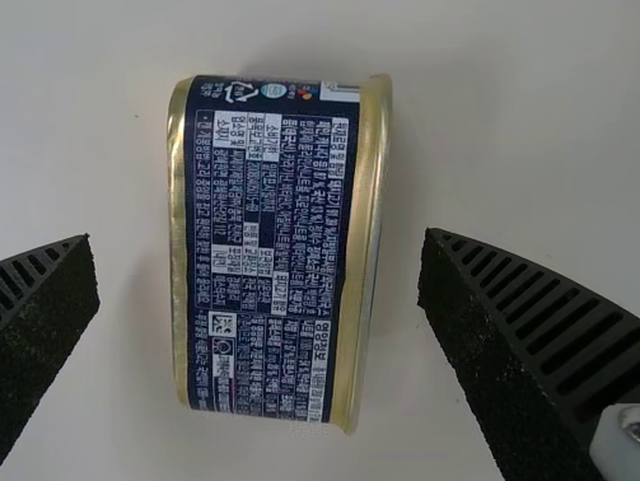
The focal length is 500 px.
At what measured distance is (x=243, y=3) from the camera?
156mm

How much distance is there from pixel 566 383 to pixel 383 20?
126mm

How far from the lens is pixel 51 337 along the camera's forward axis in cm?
9.8

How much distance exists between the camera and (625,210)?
0.186 m

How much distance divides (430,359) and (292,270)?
0.103 m

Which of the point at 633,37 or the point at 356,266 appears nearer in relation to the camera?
the point at 356,266

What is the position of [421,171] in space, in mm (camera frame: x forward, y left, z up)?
(176, -35, 24)

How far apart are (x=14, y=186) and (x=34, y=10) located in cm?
5.9

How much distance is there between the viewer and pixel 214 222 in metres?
0.119

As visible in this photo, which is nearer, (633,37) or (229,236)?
(229,236)

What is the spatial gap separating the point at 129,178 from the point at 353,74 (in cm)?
8.4

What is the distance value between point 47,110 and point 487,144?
5.91 inches

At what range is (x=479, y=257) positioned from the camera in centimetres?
10.4

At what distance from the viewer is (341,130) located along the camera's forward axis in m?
0.115

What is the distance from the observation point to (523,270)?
0.097 meters

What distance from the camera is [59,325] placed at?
0.332 ft

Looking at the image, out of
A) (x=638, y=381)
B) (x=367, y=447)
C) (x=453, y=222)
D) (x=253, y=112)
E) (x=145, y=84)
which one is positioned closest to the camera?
(x=638, y=381)

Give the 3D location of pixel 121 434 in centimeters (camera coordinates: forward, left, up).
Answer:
(20.7, 8.5, -8.3)

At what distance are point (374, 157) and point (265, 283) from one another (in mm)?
40

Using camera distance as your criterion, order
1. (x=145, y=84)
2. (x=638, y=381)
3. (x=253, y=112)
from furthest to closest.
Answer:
(x=145, y=84) → (x=253, y=112) → (x=638, y=381)

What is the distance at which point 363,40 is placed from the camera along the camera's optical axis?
0.161m

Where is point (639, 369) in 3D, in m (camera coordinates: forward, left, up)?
(0.072, -0.045, -0.018)

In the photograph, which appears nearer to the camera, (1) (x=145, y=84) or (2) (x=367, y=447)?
(1) (x=145, y=84)
